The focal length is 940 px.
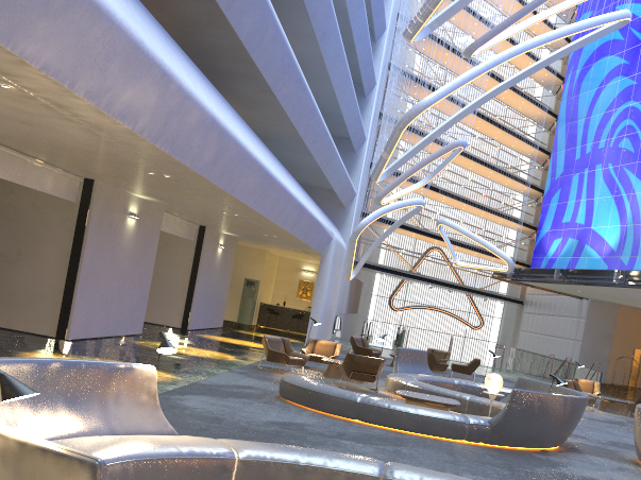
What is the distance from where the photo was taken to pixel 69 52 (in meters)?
9.27

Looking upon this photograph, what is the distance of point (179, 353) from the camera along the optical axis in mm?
21903

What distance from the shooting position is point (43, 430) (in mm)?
7420

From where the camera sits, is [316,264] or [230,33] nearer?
[230,33]

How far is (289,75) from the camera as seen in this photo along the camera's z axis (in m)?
21.0

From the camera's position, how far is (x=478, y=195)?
57.3 m

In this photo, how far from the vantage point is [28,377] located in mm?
7465

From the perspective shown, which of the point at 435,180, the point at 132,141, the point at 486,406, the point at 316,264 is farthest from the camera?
the point at 435,180

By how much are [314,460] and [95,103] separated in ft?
15.1

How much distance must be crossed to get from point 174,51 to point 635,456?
10.7 meters

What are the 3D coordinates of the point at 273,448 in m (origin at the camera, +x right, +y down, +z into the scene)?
(-0.43, 1.92, 8.60)

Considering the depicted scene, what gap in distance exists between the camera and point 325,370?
24298 mm

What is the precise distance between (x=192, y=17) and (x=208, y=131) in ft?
16.8

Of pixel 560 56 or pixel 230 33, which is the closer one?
pixel 230 33

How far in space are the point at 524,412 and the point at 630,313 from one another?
37.5 metres

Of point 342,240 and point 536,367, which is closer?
point 342,240

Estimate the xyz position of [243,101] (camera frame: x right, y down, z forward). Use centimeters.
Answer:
(-206, -376, 2634)

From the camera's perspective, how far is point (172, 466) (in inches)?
307

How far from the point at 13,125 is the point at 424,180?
919 inches

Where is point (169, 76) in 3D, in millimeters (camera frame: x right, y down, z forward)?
(-1822, -1972, 11840)

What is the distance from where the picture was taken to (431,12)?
2213 cm

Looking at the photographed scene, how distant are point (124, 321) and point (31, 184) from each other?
260 inches

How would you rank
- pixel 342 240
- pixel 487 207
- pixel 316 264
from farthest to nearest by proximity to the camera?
pixel 487 207
pixel 316 264
pixel 342 240
